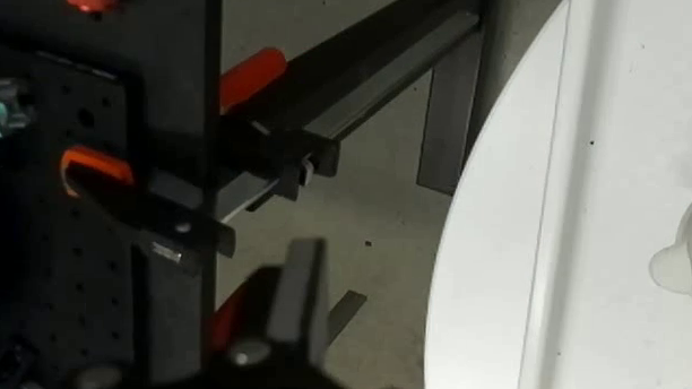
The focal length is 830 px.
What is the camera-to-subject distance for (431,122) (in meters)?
1.356

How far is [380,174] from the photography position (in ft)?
4.802

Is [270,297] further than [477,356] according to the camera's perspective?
No

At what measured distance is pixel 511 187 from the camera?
0.462 m

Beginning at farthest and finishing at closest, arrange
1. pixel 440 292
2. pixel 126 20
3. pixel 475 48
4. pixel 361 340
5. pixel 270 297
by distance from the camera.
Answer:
1. pixel 361 340
2. pixel 475 48
3. pixel 440 292
4. pixel 126 20
5. pixel 270 297

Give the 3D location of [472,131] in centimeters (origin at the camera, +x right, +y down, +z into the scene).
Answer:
(20.7, -10.3, 134.7)

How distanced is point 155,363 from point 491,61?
0.922 m

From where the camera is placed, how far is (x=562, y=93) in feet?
1.322

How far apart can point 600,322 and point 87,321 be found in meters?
0.303

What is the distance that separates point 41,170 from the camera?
0.462 m

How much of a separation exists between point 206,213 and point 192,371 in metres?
0.124

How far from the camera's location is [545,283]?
1.526 feet

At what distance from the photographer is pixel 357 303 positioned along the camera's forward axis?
1.600 m

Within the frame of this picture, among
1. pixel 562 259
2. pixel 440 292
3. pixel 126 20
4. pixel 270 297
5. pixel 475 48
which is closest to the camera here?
pixel 270 297

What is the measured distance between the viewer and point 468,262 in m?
0.499

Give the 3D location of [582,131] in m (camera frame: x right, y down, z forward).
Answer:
(0.123, -0.033, 0.425)

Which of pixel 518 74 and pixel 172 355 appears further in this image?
pixel 172 355

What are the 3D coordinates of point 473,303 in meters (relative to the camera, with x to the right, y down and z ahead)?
(0.079, 0.067, 0.510)

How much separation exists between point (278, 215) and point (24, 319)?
1.079m

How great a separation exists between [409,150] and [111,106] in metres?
1.022

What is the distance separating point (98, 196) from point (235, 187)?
0.070m

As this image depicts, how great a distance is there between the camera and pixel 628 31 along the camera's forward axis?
397 millimetres
